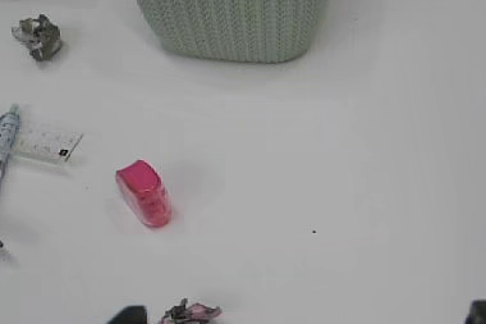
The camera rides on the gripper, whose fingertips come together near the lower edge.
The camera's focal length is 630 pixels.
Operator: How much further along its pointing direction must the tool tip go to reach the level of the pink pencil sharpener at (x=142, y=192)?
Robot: 24.1 centimeters.
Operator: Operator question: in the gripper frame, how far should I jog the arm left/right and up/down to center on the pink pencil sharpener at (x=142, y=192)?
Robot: Left 9.1 centimeters, down 8.2 centimeters.
